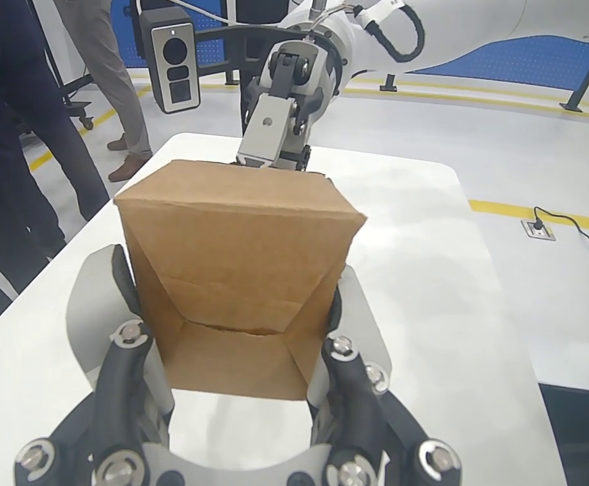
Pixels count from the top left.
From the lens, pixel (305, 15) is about 0.27 m away.
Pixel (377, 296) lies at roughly 0.40 m from the camera.
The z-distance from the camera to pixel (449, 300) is 0.41 m.
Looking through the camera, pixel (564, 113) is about 2.69 m away.
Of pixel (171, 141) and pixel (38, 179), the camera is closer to pixel (171, 141).
